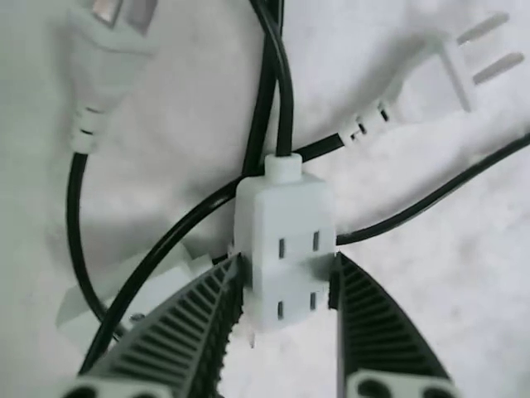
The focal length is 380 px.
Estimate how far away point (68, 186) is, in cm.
12.3
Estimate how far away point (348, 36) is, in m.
0.103
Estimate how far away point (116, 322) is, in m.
0.124
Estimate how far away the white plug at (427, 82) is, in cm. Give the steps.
Physical size ≈ 2.0 cm
Opposite edges: (418, 52), (438, 118)
Size in the image = √((438 − 418)² + (118 − 52)²) = 69 px
Distance = focal length × physical size ÷ size in the image = 380 × 2.0 ÷ 69 = 11.0 cm
